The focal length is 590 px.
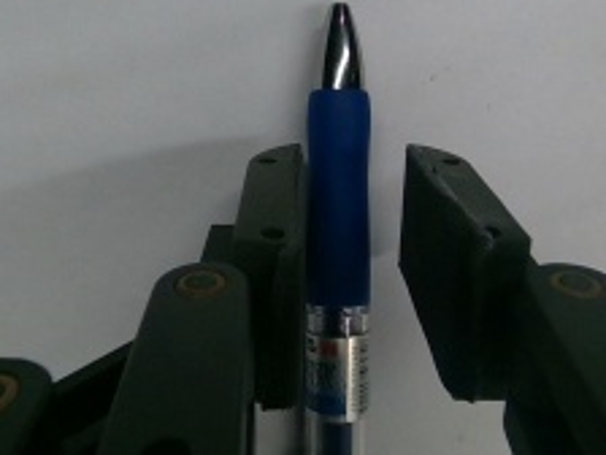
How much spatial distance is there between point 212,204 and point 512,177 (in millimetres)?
62

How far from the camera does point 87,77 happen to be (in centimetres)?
10.5

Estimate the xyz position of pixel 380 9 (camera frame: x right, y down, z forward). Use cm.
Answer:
(1.5, -4.3, 11.4)

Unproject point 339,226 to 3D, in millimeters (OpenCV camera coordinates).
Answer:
(6, 0, 95)

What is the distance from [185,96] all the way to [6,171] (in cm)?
3.4

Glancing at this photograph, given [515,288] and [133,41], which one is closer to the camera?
[515,288]

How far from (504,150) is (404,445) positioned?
0.064 metres

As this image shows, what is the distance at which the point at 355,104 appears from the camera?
3.71 inches

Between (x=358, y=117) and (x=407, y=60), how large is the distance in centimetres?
2.9

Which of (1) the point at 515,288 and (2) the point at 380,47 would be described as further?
(2) the point at 380,47

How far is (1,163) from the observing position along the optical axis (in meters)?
0.103

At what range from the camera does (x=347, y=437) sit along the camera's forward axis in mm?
102

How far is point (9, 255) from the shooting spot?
4.13 inches

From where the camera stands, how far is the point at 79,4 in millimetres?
103

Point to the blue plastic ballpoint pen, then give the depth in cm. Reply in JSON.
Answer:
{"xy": [336, 231], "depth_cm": 9.5}

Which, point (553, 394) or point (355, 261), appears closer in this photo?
point (553, 394)

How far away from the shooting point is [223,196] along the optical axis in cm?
11.1

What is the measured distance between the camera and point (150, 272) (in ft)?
0.360
